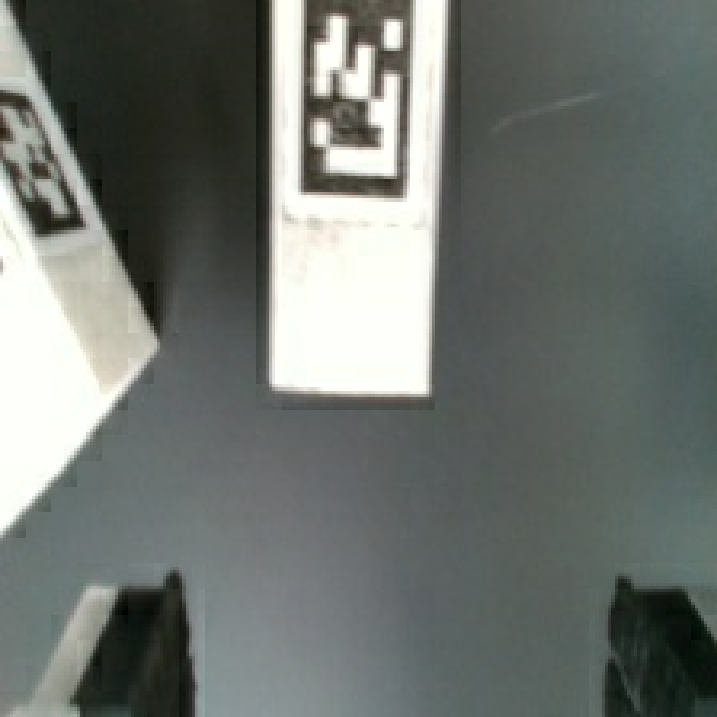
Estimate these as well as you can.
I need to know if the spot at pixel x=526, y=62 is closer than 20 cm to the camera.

Yes.

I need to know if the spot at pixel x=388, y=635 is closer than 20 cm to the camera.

Yes.

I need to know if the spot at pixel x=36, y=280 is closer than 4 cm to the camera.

No.

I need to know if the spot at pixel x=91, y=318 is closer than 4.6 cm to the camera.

No.

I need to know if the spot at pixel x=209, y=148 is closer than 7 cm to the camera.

No.

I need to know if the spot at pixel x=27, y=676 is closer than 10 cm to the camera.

No.

